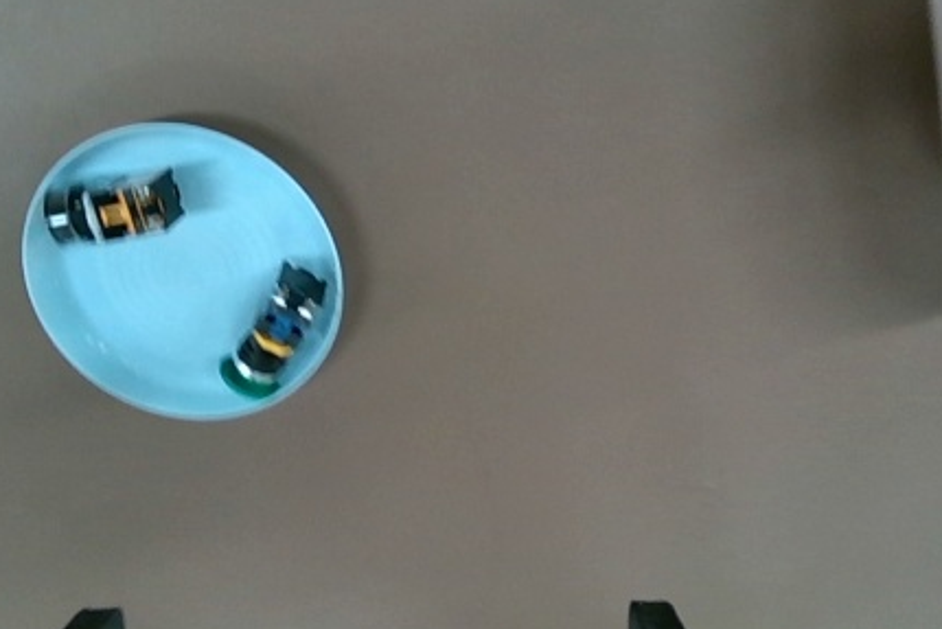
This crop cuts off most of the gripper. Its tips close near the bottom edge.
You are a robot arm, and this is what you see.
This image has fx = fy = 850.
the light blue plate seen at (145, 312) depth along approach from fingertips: 0.360 meters
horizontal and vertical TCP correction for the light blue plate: 0.169 meters left; 0.022 meters up
